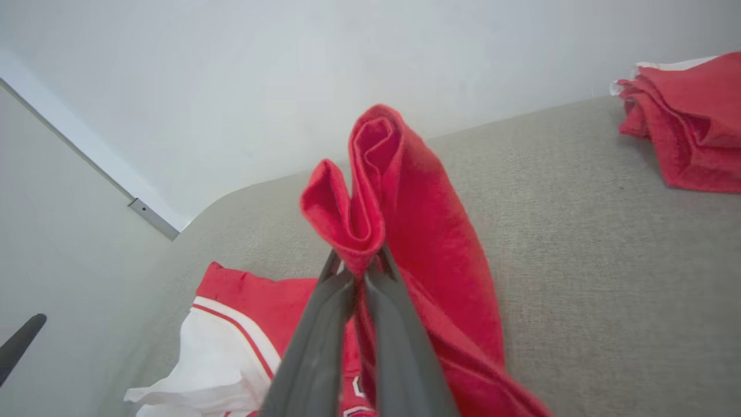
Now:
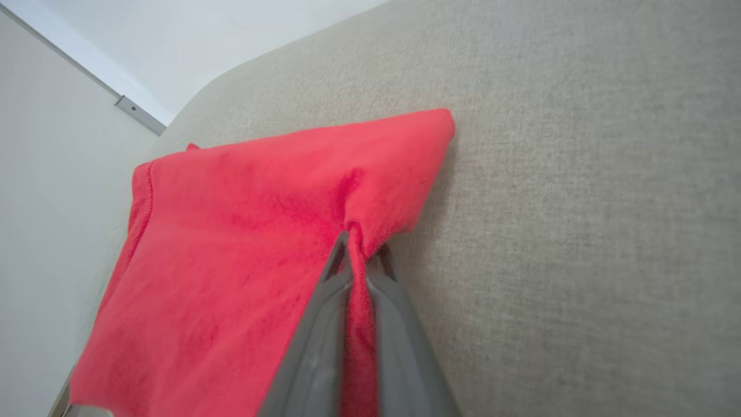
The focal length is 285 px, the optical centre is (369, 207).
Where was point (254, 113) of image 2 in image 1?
[264, 236]
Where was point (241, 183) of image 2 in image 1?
[258, 292]
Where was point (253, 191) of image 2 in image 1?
[265, 299]
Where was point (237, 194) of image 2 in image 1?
[254, 300]
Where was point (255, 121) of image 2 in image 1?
[264, 242]
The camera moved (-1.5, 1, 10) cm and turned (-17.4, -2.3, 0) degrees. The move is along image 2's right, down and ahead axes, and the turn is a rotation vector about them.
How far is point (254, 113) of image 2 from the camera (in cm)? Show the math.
Match in image 1: (264, 236)
Lens distortion: small
With the camera's turn undone = (264, 236) rotated by (17.4, 2.3, 0) degrees = (275, 149)
Parallax in y = 149 - 113 = 36 px
Pixels from centre = 149 - 207 = -58 px
Depth = (focal length * move down - pixels from centre * move ahead) / parallax = (285 * 1 - (-58) * 10) / 36 = (285 - (-580)) / 36 = 865 / 36 = 24.0 cm
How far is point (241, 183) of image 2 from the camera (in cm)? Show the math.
Match in image 1: (258, 292)
Lens distortion: small
With the camera's turn undone = (258, 292) rotated by (17.4, 2.3, 0) degrees = (275, 202)
Parallax in x = 275 - 241 = 34 px
Pixels from centre = 275 - 369 = -94 px
Depth = (focal length * move right - pixels from centre * move ahead) / parallax = (285 * (-1.5) - (-94) * 10) / 34 = (-427.5 - (-940)) / 34 = 512.5 / 34 = 15.1 cm
